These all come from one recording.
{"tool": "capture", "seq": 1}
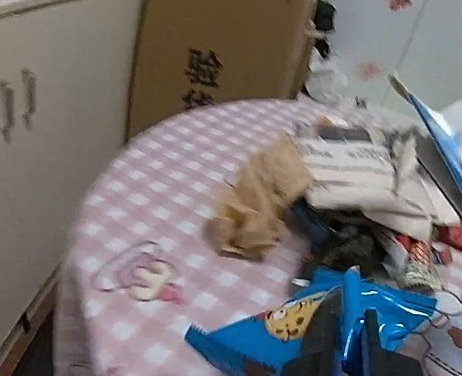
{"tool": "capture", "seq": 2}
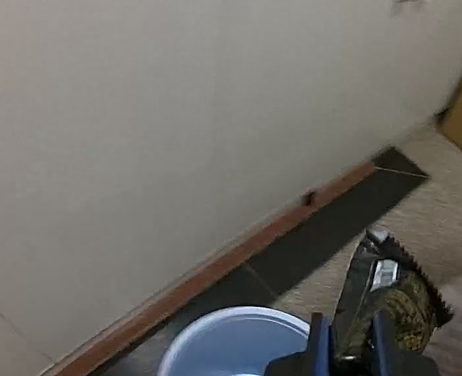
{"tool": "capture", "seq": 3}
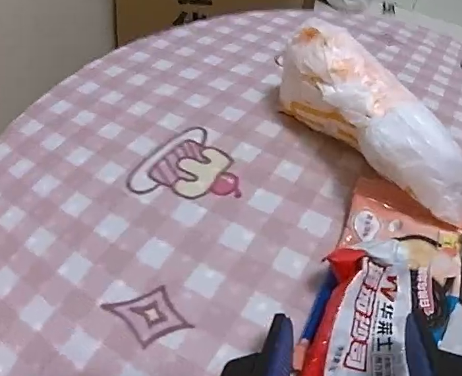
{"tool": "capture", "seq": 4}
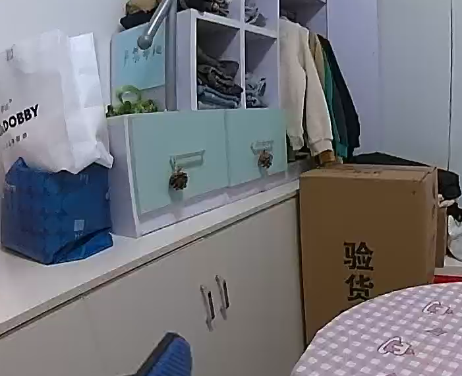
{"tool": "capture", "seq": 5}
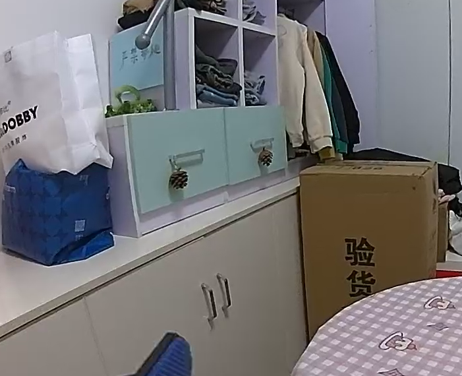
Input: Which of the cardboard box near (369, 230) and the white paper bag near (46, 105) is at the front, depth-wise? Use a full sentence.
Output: Checking the cardboard box near (369, 230) against the white paper bag near (46, 105), the one with less depth is the white paper bag.
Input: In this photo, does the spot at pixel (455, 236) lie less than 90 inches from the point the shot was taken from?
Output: Yes.
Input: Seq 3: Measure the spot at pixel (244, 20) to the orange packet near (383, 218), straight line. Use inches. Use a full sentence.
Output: The Euclidean distance from the spot at pixel (244, 20) to the orange packet near (383, 218) measures 9.3 inches.
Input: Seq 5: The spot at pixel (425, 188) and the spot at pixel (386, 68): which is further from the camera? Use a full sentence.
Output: Comparing how far the spot at pixel (425, 188) and the spot at pixel (386, 68) are from the camera, the farther is the spot at pixel (386, 68).
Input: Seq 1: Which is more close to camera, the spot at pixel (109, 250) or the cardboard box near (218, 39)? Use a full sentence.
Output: Of the spot at pixel (109, 250) and the cardboard box near (218, 39), the lower depth value goes to the spot at pixel (109, 250).
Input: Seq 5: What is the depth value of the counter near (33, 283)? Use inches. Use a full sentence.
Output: The counter near (33, 283) appears at a camera distance of 29.5 inches.
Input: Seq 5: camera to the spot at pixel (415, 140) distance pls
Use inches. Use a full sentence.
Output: The spot at pixel (415, 140) lies at roughly 71.4 inches from the camera.
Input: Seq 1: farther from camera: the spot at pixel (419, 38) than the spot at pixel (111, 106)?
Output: Yes.
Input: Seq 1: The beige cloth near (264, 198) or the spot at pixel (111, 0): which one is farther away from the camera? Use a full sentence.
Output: Of the beige cloth near (264, 198) and the spot at pixel (111, 0), the more distant from the viewpoint is the spot at pixel (111, 0).
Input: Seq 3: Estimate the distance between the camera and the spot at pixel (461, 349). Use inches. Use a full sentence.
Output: The distance between the lens and the spot at pixel (461, 349) is 5.0 inches.
